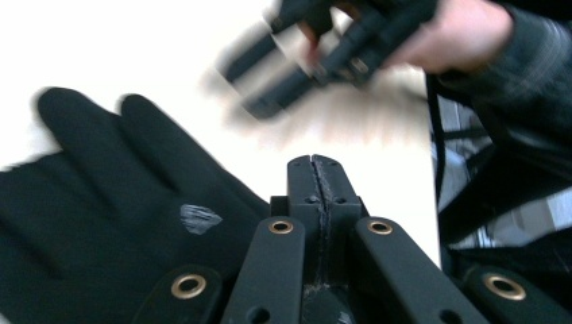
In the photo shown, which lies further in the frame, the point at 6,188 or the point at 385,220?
the point at 6,188

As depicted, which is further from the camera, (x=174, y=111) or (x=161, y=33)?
(x=161, y=33)

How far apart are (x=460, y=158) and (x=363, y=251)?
66.79 inches

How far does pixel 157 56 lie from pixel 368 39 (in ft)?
0.489

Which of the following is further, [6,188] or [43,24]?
[43,24]

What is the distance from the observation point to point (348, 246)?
0.081m

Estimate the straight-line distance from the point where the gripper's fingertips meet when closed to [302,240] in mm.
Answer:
48

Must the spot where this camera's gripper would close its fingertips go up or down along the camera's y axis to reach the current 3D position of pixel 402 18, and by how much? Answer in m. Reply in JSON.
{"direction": "up", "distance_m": 0.084}

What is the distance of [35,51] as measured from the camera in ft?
0.581

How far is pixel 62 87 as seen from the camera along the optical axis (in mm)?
166

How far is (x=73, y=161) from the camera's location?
0.151m

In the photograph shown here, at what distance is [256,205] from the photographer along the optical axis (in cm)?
17.5

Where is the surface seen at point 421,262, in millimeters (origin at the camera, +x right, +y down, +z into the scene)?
(27, 20, 59)

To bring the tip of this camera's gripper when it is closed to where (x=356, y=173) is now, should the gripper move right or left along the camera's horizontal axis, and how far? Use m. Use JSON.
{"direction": "right", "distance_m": 0.044}

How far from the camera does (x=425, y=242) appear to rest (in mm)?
210

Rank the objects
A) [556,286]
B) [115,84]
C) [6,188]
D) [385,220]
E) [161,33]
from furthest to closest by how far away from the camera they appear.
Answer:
[556,286]
[161,33]
[115,84]
[6,188]
[385,220]

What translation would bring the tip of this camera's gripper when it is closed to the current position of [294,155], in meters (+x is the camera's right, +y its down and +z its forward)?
(-0.003, -0.012, 0.095)

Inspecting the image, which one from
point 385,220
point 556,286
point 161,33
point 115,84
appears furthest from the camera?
point 556,286

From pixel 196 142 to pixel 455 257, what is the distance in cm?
32.8

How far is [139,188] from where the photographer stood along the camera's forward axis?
0.151 meters

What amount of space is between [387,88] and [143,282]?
27.6 centimetres

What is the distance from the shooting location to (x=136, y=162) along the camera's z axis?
0.534ft

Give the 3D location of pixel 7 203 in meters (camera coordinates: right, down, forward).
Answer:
(-0.125, 0.018, 0.131)

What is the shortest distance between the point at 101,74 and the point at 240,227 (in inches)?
5.20

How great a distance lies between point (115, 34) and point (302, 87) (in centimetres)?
14.4

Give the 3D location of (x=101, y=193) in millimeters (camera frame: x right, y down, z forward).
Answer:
(-88, 15, 139)

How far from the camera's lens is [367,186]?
21.7 cm
